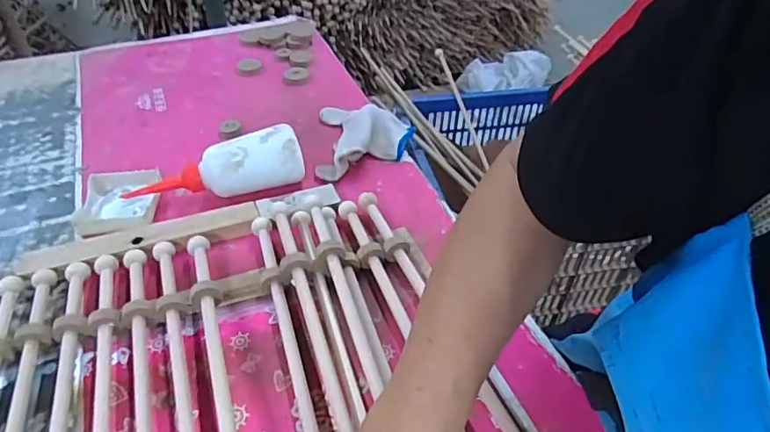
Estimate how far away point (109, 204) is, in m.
0.52
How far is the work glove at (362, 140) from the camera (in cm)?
60.1
